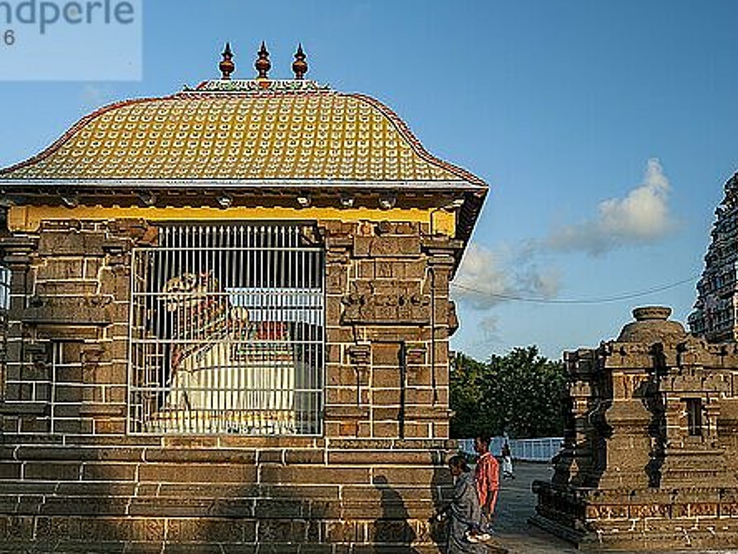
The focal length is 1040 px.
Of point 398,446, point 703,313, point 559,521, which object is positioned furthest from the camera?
point 703,313

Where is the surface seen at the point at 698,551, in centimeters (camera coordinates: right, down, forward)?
(427, 355, 1331)

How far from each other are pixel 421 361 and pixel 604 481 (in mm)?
3441

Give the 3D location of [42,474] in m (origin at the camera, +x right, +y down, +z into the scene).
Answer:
(-4.07, 2.47, 12.99)

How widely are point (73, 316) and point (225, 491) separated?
9.67 ft

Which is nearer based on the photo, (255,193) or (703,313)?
(255,193)

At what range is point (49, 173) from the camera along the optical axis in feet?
44.5

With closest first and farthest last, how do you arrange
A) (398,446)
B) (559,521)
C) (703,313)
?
(398,446) → (559,521) → (703,313)

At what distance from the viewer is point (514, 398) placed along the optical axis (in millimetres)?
64094

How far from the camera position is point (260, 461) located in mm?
12873

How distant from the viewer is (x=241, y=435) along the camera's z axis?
13109mm

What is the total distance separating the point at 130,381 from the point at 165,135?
3.45 meters

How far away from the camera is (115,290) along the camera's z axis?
13.5 meters

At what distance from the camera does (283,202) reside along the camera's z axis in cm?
1351

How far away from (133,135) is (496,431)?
177 ft

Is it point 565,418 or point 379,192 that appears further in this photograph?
point 565,418

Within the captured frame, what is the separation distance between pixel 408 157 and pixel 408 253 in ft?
4.55

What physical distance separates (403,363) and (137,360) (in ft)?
11.3

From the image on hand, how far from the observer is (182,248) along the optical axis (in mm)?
13569

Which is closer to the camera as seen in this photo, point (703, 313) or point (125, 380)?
point (125, 380)

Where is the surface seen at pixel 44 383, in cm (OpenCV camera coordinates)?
(-414, 136, 1330)

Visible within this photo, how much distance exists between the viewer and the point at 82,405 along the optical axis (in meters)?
13.2

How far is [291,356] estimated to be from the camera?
43.9 ft
